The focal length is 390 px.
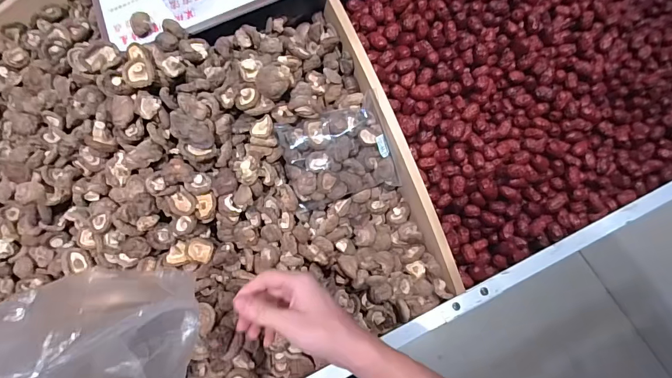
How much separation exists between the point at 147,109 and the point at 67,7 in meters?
0.362

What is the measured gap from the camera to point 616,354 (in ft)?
4.795

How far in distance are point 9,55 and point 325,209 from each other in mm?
581

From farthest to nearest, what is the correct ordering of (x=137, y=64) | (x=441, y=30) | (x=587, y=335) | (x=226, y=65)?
(x=587, y=335), (x=441, y=30), (x=226, y=65), (x=137, y=64)

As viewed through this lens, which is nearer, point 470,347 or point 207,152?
point 207,152

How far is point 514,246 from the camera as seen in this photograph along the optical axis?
623 mm

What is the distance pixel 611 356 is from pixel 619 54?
50.00 inches

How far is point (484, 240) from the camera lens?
64.3 cm

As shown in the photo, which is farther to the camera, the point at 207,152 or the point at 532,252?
the point at 532,252

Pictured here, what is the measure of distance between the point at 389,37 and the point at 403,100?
10.2cm

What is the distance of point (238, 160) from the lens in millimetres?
532

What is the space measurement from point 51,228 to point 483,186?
629 millimetres

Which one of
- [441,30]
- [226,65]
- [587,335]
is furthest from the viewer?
[587,335]

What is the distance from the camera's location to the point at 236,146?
0.541 m

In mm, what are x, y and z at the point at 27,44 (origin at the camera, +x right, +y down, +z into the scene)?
(-509, -239, 646)

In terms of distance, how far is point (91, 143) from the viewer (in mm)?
506

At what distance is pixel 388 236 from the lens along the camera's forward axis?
0.619 m

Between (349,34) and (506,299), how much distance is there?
1362 mm

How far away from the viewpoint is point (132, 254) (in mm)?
521

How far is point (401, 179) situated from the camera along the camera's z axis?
598 millimetres

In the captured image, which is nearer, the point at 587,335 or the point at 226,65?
the point at 226,65

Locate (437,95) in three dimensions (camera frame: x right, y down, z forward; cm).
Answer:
(16.0, -14.7, 61.5)

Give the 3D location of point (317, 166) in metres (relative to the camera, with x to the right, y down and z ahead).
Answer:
(-0.025, -0.031, 0.544)
